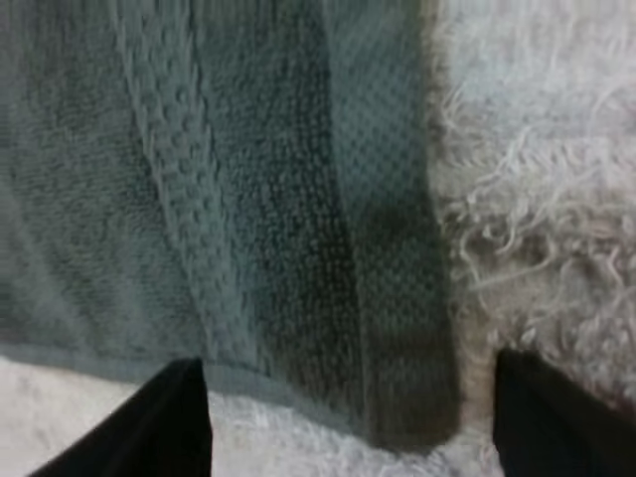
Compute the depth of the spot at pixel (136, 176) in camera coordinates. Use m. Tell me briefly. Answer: The spot at pixel (136, 176) appears at a camera distance of 0.157 metres.
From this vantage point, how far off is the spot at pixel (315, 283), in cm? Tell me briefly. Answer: The spot at pixel (315, 283) lies at roughly 13.3 centimetres from the camera.
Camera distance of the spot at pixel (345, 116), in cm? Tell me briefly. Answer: The estimated depth of the spot at pixel (345, 116) from the camera is 11.3 centimetres.
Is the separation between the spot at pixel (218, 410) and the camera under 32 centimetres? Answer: Yes.
